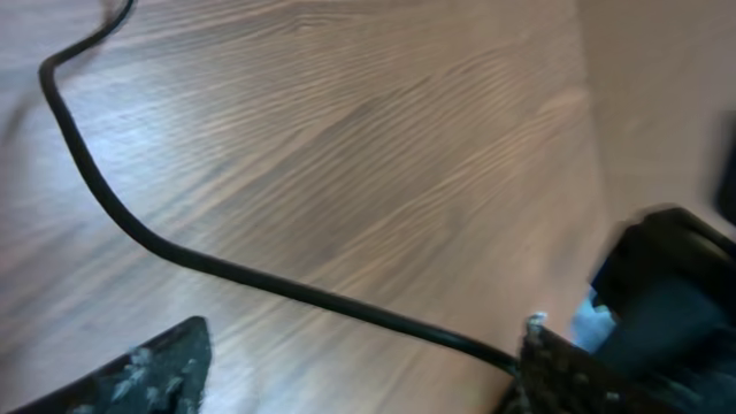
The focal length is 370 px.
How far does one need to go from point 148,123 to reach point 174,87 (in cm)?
3.2

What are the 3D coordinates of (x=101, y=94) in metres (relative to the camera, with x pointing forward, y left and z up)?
(0.238, 0.173, 0.073)

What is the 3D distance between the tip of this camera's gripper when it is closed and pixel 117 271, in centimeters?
22.5

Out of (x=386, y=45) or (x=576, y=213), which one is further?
(x=576, y=213)

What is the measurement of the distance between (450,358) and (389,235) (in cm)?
20.3

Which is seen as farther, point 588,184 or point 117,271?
point 588,184

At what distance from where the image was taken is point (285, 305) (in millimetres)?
329

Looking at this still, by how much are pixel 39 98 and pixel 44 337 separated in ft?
0.470

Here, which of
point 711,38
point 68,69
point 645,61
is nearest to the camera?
point 68,69

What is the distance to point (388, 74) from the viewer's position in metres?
0.402

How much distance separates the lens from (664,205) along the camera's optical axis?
79.0 cm

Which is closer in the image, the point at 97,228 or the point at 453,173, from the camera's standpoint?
the point at 97,228

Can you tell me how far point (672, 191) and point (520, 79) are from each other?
0.462 meters

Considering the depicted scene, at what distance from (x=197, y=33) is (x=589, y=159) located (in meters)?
0.785

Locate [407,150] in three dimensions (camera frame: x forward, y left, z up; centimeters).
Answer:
(42.4, -4.3, 6.5)

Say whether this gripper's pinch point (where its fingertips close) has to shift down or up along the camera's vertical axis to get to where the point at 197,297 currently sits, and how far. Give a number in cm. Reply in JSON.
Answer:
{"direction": "down", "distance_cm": 3.4}

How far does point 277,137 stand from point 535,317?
0.541m

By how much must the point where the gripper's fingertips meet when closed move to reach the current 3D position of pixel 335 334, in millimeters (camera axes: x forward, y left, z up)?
(270, 33, -90)

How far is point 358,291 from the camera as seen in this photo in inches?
15.06

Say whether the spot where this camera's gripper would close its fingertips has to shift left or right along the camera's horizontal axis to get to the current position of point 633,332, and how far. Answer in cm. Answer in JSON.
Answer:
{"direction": "right", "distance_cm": 8.8}

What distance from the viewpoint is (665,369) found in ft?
0.378

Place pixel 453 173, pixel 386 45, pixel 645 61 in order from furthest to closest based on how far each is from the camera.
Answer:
pixel 645 61, pixel 453 173, pixel 386 45

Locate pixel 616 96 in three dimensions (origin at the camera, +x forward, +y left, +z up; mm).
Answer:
(757, -506, 229)

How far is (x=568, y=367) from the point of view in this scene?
73 millimetres

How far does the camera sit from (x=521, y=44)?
587mm

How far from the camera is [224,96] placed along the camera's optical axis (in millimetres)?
290

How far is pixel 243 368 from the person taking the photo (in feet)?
0.999
